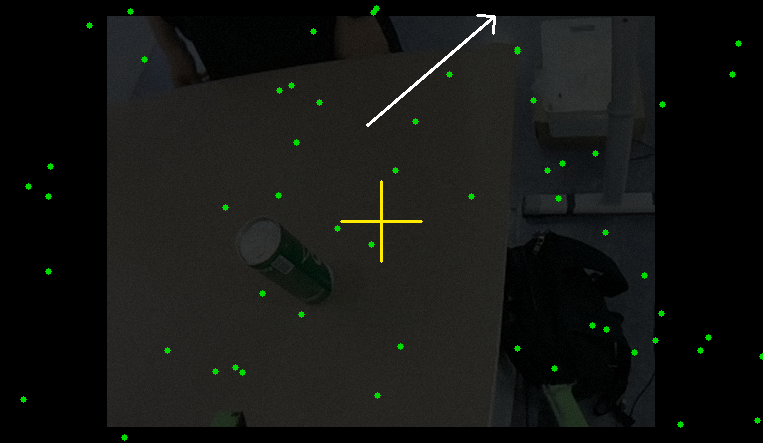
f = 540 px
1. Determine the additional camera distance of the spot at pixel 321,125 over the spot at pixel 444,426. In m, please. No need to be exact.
Roughly 0.23 m.
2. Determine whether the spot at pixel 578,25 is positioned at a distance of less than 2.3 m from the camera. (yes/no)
Yes
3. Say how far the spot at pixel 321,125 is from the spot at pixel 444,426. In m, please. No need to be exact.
0.44 m or so.
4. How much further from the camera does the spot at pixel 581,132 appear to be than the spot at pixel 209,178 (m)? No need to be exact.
By about 0.74 m.
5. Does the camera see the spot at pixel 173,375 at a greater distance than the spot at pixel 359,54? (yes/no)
No
